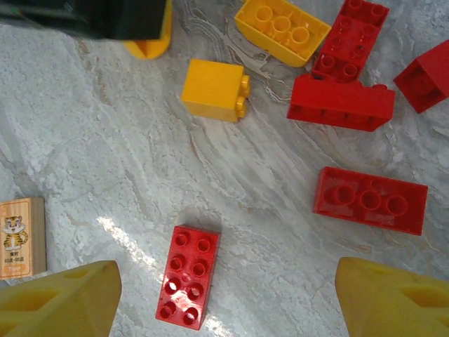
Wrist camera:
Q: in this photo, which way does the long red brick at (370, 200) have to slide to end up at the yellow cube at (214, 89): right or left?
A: left
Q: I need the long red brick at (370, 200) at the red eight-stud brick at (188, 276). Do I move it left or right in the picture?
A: left
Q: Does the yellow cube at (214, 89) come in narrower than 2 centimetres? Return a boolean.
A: false
